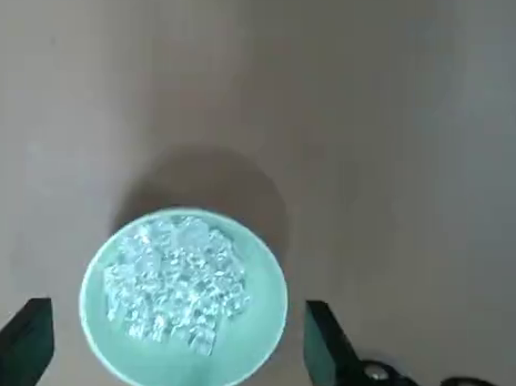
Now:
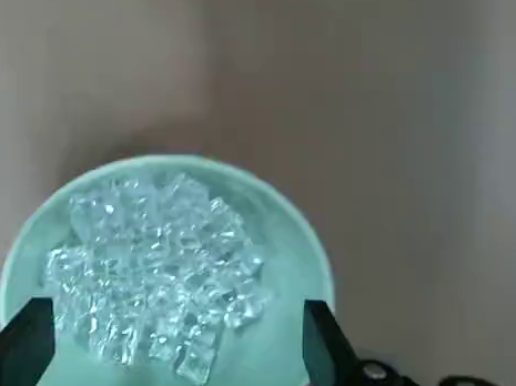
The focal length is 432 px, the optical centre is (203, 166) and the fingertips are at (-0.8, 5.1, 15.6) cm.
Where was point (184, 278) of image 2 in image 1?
[193, 284]
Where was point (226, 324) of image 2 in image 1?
[223, 314]
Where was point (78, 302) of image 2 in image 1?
[124, 300]
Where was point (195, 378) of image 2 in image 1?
[203, 350]
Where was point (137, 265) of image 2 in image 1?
[162, 275]
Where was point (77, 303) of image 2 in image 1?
[123, 301]
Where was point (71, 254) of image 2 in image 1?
[120, 269]
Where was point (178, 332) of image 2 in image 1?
[190, 320]
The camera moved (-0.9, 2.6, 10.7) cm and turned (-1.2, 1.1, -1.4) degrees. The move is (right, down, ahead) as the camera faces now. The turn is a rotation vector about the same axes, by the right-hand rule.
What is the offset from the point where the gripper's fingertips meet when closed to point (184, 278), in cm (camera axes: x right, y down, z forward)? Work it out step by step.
Match in image 1: (193, 284)
Lens distortion: small
With the camera's turn undone = (193, 284) rotated by (1.2, -1.1, 1.4) degrees = (182, 274)
Parallax in y = 274 - 278 = -4 px, too small to triangulate
Depth: about 20.8 cm
Right of the camera = (x - centre x) * depth / focal length = (184 - 203) * 20.8 / 432 = -0.9 cm
Down from the camera = (y - centre y) * depth / focal length = (278 - 166) * 20.8 / 432 = 5.4 cm
From the fingertips = (right, down, depth) - fingertips = (-0.9, 5.4, 20.8) - (-0.8, 5.1, 15.6) = (-0.1, 0.3, 5.2) cm
Between the fingers? no
